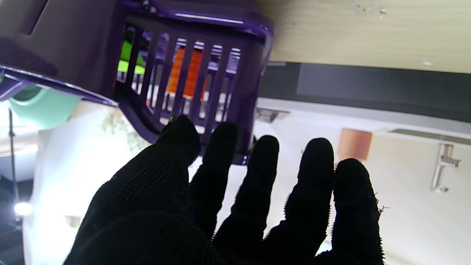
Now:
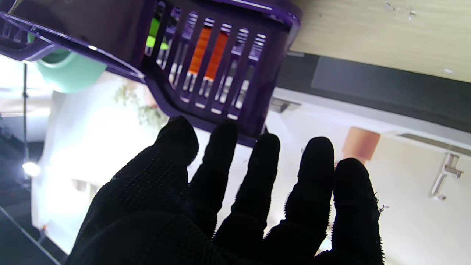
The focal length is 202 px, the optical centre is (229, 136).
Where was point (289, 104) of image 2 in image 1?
[277, 113]
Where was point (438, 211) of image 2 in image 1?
[442, 204]
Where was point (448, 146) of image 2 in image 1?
[440, 136]
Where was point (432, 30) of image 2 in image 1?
[404, 26]
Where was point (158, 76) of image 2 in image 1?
[134, 101]
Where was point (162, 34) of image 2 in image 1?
[134, 58]
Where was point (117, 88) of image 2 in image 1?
[104, 116]
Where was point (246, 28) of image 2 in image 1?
[220, 43]
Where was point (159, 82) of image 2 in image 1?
[135, 108]
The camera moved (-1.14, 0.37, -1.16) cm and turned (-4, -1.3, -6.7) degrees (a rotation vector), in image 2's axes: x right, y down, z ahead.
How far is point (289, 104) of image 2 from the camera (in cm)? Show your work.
Match in image 1: (277, 113)
Lens distortion: small
Without the rotation = (277, 113) rotated by (4, 1.3, 6.7) degrees = (286, 105)
Parallax in x = 286 - 289 = -3 px, too small to triangulate
Depth ≈ 63.2 cm
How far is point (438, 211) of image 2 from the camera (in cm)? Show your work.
Match in image 1: (442, 204)
Lens distortion: too large to triangulate
Depth ≈ 44.4 cm
